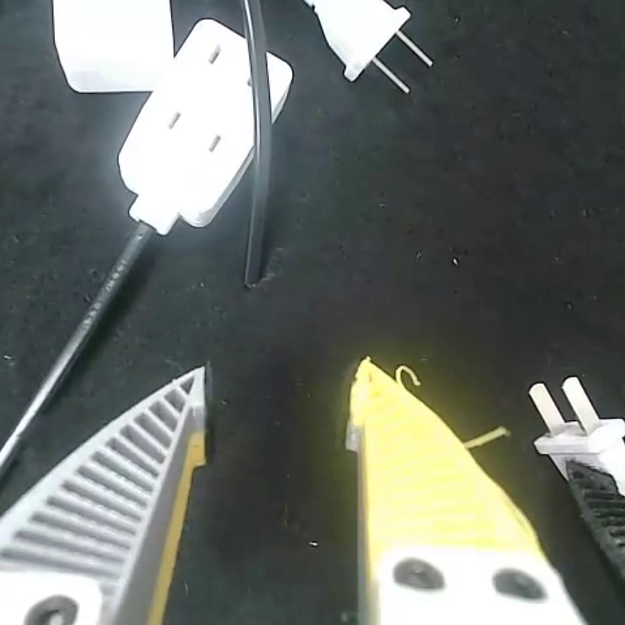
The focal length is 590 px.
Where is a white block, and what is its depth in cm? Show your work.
Location: (111, 38)
Edges: (56, 45), (172, 45)
Size in pixels = 172 - 56 = 116 px
Actual size ≈ 2.9 cm
Depth = focal length × actual size / size in pixels = 590 × 2.9 / 116 = 14.8 cm
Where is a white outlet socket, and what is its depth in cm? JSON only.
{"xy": [202, 123], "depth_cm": 15.0}
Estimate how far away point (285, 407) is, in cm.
16.4
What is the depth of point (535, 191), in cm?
18.7
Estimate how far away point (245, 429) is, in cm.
16.2
